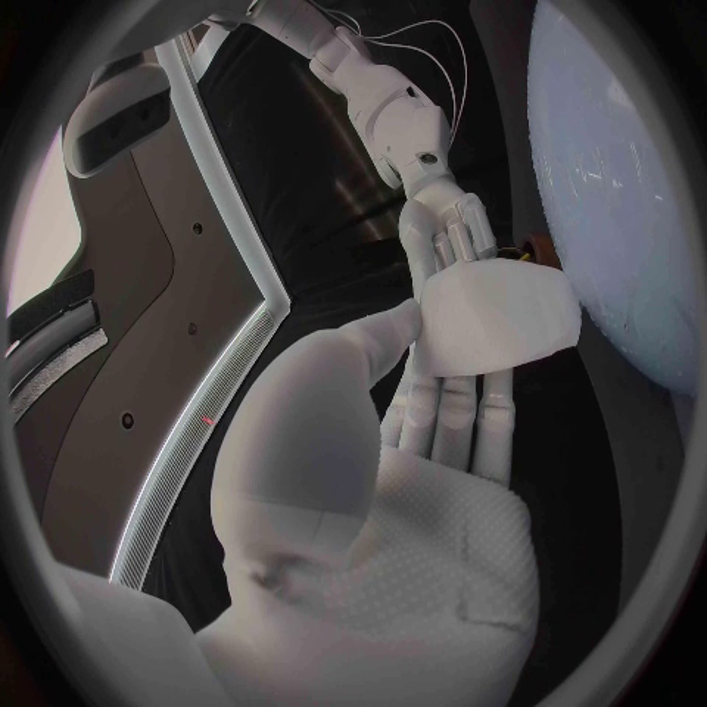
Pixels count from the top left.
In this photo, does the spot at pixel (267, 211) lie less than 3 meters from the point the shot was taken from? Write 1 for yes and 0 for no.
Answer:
1
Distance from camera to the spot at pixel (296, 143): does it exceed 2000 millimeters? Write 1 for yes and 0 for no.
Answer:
0
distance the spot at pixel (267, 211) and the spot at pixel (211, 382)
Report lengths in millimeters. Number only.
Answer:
1032
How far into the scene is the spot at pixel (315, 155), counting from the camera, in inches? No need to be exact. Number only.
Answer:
36
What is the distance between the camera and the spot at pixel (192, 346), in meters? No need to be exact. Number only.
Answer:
0.99
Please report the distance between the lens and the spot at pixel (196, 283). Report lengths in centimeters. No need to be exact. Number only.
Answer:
100
